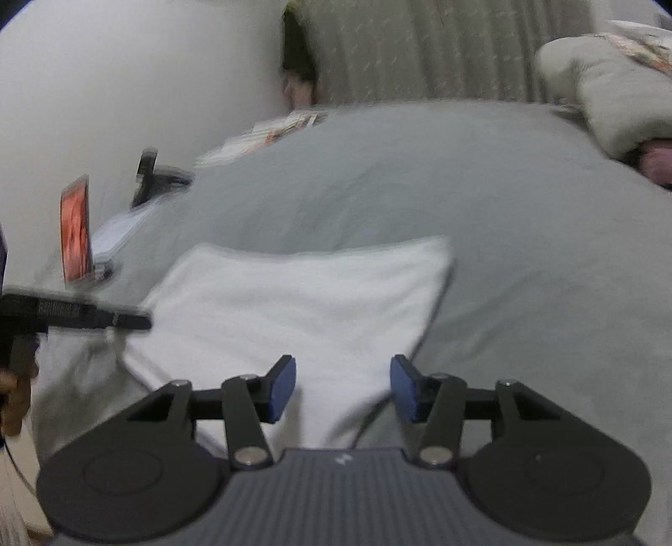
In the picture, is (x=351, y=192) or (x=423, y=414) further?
(x=351, y=192)

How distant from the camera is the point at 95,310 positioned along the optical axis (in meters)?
0.184

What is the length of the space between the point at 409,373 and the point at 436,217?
26.1cm

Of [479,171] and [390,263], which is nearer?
[390,263]

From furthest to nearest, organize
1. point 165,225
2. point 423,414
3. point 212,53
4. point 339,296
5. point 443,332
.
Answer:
point 212,53 > point 165,225 > point 339,296 > point 443,332 > point 423,414

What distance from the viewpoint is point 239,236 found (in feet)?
1.344

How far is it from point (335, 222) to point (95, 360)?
33.1cm

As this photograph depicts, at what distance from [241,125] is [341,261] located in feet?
7.186

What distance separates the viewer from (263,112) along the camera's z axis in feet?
7.006

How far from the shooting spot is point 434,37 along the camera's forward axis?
5.490 feet

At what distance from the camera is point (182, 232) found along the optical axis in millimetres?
492

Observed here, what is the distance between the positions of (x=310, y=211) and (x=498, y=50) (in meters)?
2.286

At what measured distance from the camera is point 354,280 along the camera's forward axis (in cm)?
25.6

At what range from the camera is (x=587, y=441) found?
49 mm

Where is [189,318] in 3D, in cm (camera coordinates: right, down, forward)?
(-13.6, 2.5, 25.2)

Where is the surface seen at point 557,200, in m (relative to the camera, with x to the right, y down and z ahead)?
(0.274, -0.114, 0.318)

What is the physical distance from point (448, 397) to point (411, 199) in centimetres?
34.1

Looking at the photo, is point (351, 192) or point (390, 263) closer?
point (390, 263)

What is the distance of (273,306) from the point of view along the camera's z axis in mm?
249

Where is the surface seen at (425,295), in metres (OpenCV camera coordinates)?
(0.062, 0.004, 0.231)

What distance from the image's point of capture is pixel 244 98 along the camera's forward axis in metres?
1.924

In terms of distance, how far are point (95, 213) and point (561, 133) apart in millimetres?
1949

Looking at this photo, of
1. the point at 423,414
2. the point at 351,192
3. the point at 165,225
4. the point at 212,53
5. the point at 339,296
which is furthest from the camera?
the point at 212,53
